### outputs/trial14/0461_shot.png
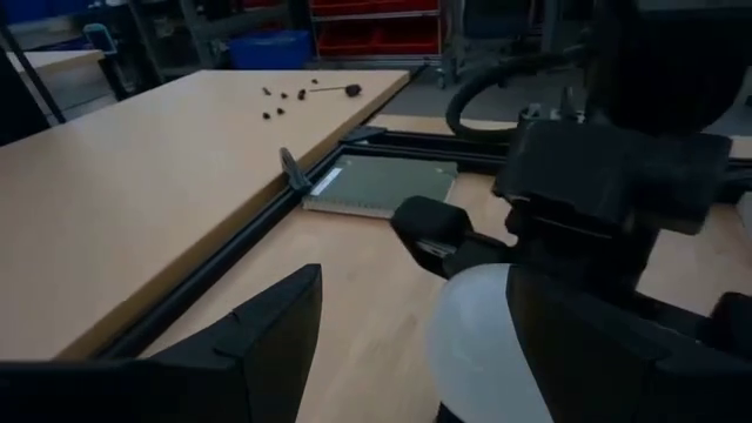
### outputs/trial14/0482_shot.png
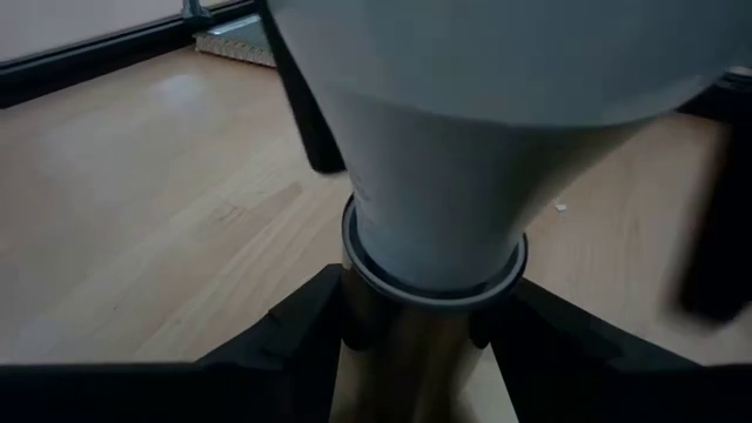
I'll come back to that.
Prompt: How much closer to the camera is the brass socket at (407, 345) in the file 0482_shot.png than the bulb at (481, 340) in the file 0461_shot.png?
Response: 0.065 meters.

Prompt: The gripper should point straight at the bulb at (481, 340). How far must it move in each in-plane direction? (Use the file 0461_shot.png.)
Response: Right: 0.031 meters, down: 0.042 meters.

